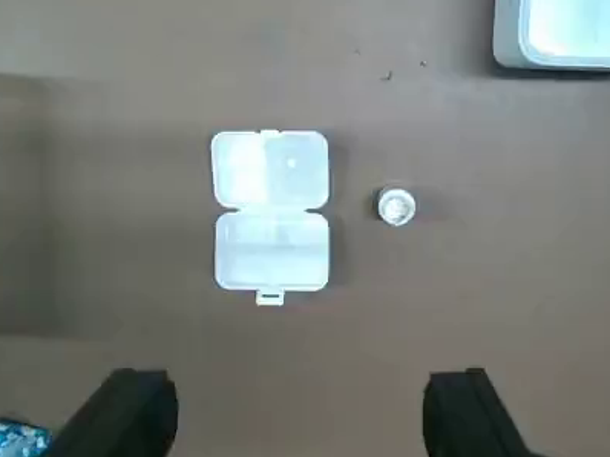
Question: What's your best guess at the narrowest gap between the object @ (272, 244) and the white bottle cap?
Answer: 48 mm

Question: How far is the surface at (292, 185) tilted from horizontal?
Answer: 9°

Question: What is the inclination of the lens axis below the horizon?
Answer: 76°

